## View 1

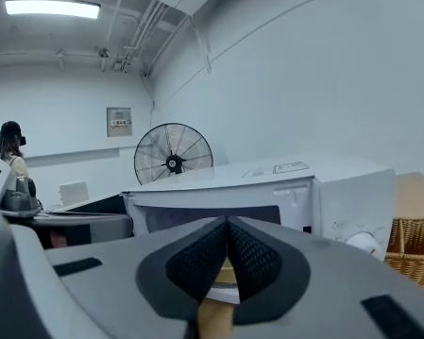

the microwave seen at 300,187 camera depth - 14.3 centimeters
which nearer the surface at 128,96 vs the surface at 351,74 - the surface at 351,74
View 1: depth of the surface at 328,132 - 80.1 centimeters
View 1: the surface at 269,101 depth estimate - 108.2 centimeters
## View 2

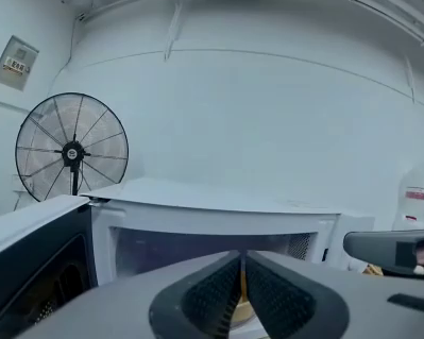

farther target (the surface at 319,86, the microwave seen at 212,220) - the surface at 319,86
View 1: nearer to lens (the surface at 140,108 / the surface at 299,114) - the surface at 299,114
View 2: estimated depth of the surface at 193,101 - 136.3 centimeters
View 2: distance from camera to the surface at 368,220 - 18.7 centimeters
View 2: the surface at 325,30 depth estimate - 109.2 centimeters
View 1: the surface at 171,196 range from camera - 22.9 centimeters
